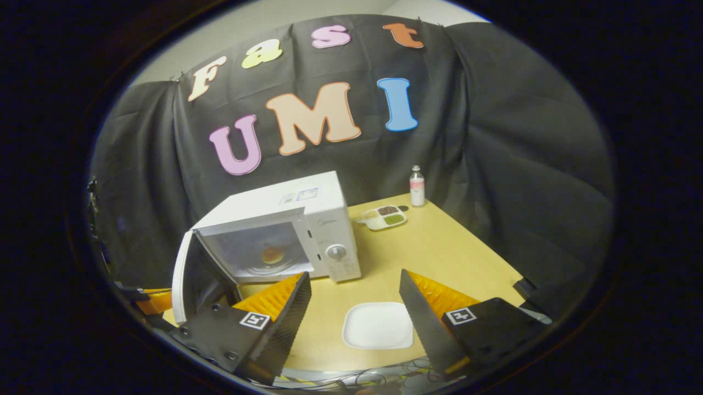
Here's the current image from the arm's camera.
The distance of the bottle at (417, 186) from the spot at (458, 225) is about 0.241 m.
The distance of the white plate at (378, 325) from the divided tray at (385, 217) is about 0.462 m.
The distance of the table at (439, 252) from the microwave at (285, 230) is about 0.532 m.
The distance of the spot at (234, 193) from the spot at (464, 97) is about 1.280 m.
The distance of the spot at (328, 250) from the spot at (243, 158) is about 0.626 m.
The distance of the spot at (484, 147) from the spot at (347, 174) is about 0.694 m.
